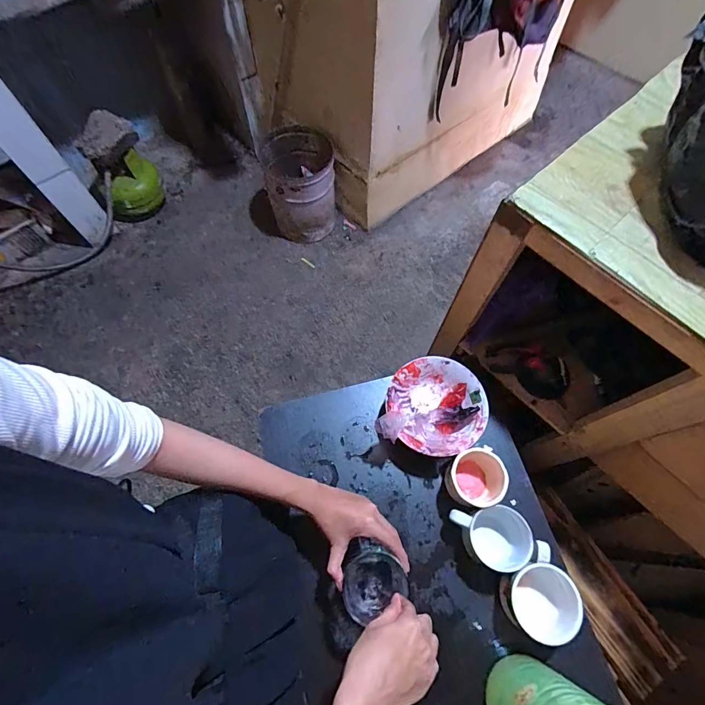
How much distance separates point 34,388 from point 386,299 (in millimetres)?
1383

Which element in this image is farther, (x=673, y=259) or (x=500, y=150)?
(x=500, y=150)

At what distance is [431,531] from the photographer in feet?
1.937

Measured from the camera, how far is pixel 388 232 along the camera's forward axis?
1.708 metres

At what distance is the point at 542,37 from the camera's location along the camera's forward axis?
1.309 meters

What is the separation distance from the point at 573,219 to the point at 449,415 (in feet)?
1.047

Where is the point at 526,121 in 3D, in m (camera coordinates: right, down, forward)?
(0.970, -1.289, 2.160)

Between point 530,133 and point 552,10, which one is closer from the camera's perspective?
point 552,10

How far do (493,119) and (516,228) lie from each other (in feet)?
5.652

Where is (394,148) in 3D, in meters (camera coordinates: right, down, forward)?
(0.163, -0.793, 1.505)

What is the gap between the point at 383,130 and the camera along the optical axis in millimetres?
1407

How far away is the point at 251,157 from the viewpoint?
192.6cm

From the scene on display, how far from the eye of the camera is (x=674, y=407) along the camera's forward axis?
1.572 ft

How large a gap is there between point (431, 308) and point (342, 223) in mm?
575

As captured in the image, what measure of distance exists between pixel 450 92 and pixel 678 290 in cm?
140.2

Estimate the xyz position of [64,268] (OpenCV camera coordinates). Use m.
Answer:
(-1.214, -0.357, 1.652)

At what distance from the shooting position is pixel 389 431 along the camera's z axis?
1.892ft

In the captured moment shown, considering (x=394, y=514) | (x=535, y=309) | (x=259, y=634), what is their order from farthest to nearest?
1. (x=535, y=309)
2. (x=394, y=514)
3. (x=259, y=634)

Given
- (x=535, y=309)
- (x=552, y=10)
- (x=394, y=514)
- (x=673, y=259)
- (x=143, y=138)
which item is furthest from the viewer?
(x=143, y=138)

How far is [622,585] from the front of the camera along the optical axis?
662 millimetres

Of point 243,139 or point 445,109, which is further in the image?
point 243,139

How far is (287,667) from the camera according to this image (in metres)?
0.421

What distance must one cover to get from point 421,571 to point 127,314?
4.971 ft
